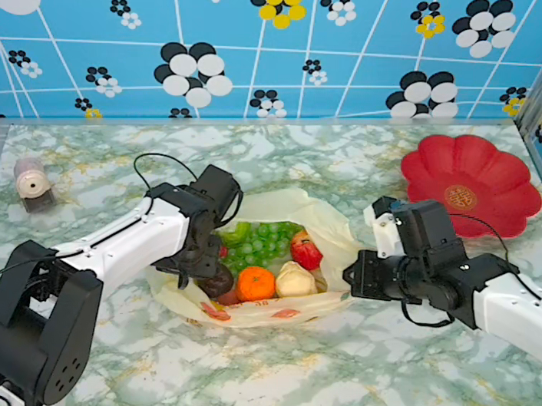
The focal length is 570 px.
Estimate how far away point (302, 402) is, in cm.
85.6
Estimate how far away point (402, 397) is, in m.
0.866
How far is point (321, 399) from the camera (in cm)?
86.4
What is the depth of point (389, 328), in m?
0.928
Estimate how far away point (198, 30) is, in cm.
109.4
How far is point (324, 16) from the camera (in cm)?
107.4
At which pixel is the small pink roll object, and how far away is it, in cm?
(32, 178), 102.9 cm
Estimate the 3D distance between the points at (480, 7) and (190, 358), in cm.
81.9
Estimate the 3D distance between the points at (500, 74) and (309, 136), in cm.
41.2
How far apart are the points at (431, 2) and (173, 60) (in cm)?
50.5
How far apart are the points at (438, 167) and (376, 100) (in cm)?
20.3
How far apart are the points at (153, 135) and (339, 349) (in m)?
0.574
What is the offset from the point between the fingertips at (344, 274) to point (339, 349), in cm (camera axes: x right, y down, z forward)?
-0.3, 12.5, 2.1
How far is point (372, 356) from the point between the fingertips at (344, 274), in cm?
14.2
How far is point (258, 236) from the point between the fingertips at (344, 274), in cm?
17.1
